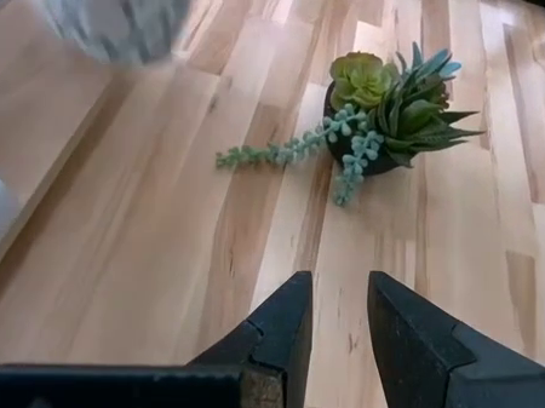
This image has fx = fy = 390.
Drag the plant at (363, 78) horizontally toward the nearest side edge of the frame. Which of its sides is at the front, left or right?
Right.
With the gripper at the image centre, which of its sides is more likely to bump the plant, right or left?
Right.
